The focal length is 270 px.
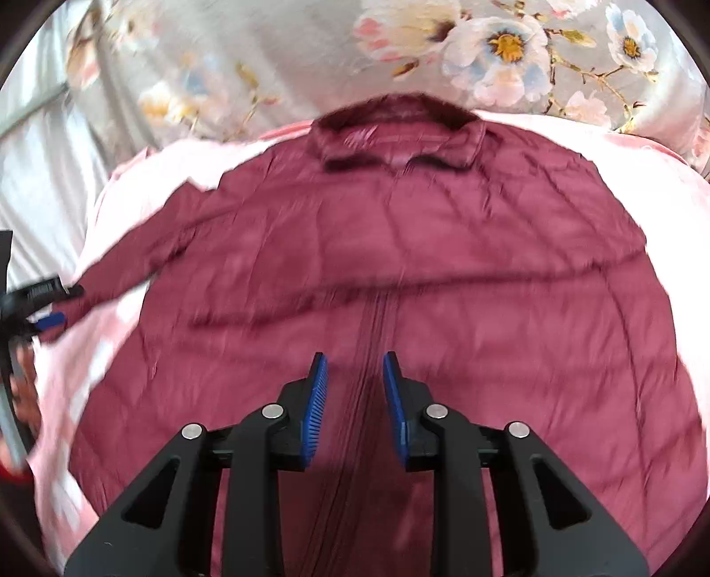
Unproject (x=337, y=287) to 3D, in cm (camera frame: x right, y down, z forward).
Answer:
(-1.1, -0.1, 18.3)

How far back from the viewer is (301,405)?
0.083 m

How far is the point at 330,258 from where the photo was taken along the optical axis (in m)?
0.207

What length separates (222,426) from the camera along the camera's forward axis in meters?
0.132

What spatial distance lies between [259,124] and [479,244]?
0.522 m

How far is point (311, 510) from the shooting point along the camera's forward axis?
96 millimetres

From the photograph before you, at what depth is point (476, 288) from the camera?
166 millimetres

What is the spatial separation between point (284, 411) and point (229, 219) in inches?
11.07

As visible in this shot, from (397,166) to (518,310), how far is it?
224 mm

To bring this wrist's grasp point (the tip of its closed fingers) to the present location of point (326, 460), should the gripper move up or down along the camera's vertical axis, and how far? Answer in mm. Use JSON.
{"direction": "down", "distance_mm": 47}

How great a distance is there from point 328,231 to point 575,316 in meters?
0.205

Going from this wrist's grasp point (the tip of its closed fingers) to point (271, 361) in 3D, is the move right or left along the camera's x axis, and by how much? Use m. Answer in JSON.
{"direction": "left", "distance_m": 0.052}

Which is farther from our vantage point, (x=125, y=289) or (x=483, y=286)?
(x=125, y=289)

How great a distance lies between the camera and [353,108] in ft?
1.080

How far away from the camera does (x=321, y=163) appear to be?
32.8cm

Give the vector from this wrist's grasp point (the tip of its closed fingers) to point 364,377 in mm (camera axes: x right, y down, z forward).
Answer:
(4, 12, 14)

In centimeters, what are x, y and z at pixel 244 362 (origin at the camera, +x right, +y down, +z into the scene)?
(-7.1, 4.8, 16.1)

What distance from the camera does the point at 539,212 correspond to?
19.9 centimetres

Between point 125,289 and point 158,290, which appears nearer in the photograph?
point 158,290

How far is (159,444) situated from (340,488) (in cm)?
12.1

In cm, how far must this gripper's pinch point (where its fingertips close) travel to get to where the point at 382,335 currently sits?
3.5

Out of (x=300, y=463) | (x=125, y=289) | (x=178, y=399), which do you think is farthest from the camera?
(x=125, y=289)

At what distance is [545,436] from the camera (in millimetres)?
96

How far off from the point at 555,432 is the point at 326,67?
54.6 cm

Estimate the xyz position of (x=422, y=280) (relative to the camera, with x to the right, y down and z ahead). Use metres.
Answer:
(0.044, -0.005, 0.175)

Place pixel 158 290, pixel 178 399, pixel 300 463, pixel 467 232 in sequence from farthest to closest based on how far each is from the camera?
pixel 158 290
pixel 467 232
pixel 178 399
pixel 300 463

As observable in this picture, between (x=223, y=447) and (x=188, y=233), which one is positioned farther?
(x=188, y=233)
